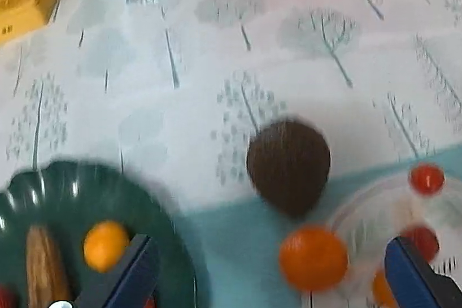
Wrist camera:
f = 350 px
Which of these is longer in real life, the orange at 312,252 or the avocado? The avocado
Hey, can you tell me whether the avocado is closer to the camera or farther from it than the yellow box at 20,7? Closer
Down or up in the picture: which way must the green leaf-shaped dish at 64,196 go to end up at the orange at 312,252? Down
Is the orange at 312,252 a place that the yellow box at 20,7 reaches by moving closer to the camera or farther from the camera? Closer
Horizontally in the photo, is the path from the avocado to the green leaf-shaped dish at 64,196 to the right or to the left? Left
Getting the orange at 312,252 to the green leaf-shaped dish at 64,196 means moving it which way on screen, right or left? Left
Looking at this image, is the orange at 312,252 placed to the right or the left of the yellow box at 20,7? Right
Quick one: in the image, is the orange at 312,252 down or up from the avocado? Down
